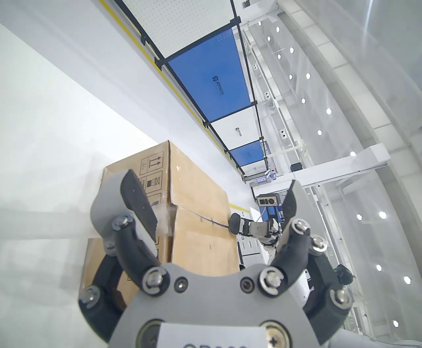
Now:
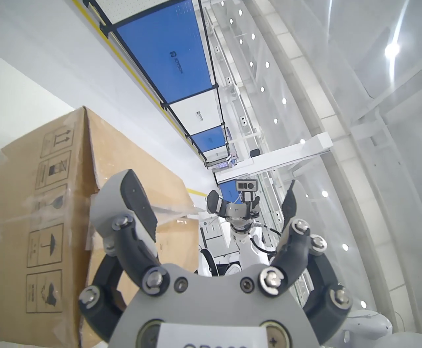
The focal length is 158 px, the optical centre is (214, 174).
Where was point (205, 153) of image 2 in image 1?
[243, 167]
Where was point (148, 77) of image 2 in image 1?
[193, 100]
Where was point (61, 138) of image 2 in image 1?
[154, 162]
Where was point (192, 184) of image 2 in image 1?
[231, 198]
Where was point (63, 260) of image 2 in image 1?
[160, 244]
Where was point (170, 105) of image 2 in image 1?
[212, 123]
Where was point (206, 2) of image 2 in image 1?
[244, 25]
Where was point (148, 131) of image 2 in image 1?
[191, 147]
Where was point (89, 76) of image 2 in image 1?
[147, 104]
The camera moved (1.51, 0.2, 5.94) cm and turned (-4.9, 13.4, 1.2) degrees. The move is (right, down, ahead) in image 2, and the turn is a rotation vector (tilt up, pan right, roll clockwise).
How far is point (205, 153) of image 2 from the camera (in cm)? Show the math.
Same point in image 1: (243, 167)
Lens distortion: small
Corrected for the turn = (243, 167) rotated by (4.9, -13.4, -1.2) degrees = (205, 153)
Parallax in x = 205 − 205 = 0 px, too small to triangulate
Depth by eye ≈ 523.0 cm
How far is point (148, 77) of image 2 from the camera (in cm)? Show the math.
Same point in image 1: (193, 100)
Lens distortion: small
Corrected for the turn = (193, 100) rotated by (4.9, -13.4, -1.2) degrees = (149, 78)
Parallax in x = 149 − 148 = 1 px, too small to triangulate
Depth by eye ≈ 229.5 cm
